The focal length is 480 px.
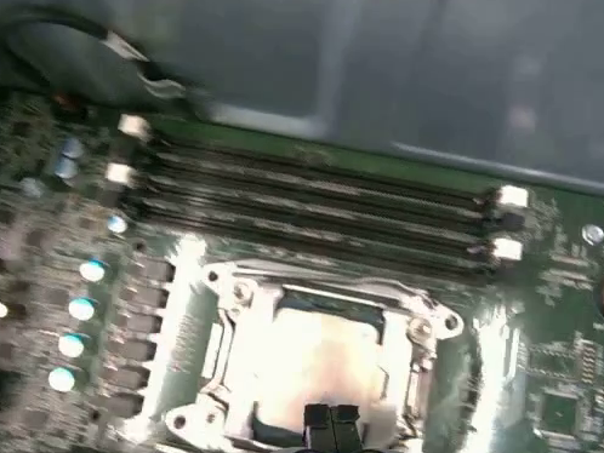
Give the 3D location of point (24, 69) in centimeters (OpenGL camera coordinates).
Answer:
(-10.0, 5.7, -17.3)

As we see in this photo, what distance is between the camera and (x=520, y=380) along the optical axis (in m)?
0.181

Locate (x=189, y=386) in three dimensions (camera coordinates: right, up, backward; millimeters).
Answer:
(-42, -61, -179)

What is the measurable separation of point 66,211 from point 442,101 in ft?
0.493

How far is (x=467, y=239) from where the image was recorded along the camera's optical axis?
0.190 meters

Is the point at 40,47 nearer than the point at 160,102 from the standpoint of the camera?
Yes

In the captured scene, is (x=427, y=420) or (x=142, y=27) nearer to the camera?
(x=142, y=27)

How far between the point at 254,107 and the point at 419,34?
0.277ft

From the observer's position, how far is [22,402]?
178 millimetres

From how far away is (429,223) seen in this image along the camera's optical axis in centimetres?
19.2

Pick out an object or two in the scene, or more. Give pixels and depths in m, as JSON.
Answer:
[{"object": "green motherboard", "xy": [552, 363], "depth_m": 0.183}, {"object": "flat silver-grey cpu", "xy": [319, 363], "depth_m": 0.174}]

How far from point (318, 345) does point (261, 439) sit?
1.54 inches

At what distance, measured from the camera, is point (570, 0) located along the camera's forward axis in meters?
0.107

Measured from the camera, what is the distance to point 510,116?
0.158 metres

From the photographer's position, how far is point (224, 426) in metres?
0.173

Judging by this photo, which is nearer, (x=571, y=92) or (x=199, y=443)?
(x=571, y=92)

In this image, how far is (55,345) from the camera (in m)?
0.183
